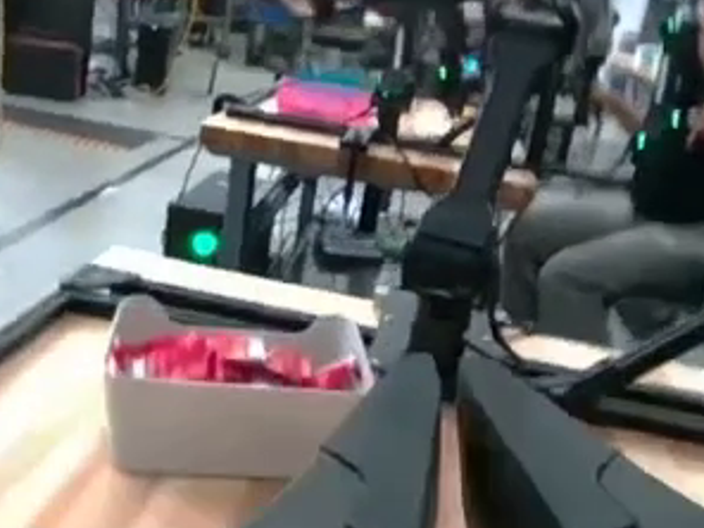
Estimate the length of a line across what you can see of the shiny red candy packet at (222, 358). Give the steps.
Physical span ≈ 19.5 cm
Edges: (110, 352), (357, 366)
Apparent span = √((357 − 110)² + (366 − 352)²) = 247 px
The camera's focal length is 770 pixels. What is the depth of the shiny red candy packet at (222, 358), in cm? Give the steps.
Distance from the camera = focal length × physical span / apparent span = 770 × 19.5 / 247 = 60.8 cm
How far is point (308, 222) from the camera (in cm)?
294.0
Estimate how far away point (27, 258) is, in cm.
295.6
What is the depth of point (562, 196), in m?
2.054
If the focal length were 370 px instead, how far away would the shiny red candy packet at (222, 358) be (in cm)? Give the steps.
Distance from the camera = focal length × physical span / apparent span = 370 × 19.5 / 247 = 29.2 cm
